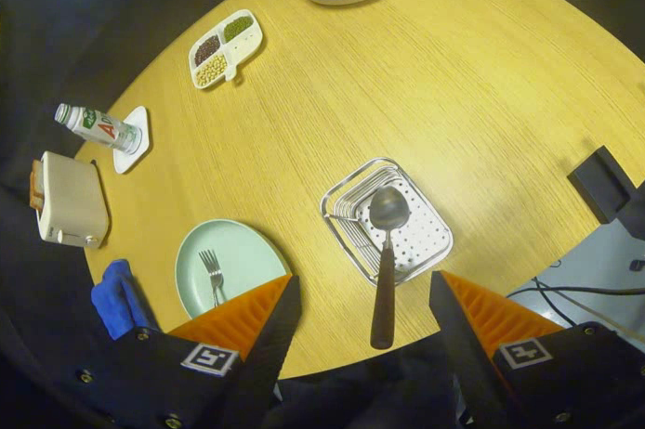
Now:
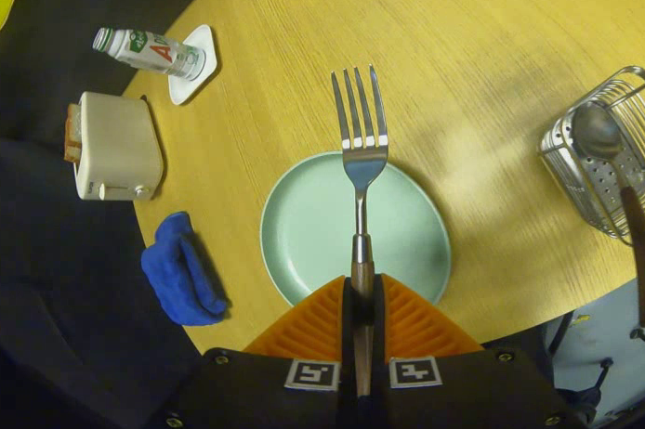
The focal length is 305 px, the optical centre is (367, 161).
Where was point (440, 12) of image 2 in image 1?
[299, 111]
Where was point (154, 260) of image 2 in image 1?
[101, 294]
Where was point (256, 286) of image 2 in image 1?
[178, 320]
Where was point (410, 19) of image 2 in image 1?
[278, 118]
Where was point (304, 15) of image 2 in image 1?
[210, 109]
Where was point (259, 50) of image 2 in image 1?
[179, 136]
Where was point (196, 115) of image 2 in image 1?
[134, 183]
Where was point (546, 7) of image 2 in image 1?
[379, 100]
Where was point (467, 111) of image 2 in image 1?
[308, 190]
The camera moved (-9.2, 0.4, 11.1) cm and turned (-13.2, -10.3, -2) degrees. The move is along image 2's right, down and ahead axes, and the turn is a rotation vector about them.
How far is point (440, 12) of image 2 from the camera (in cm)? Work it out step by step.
Same point in image 1: (299, 111)
Lens distortion: too large to triangulate
Depth ≈ 27.2 cm
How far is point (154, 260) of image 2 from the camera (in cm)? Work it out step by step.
Same point in image 1: (101, 294)
Lens distortion: too large to triangulate
Depth ≈ 34.5 cm
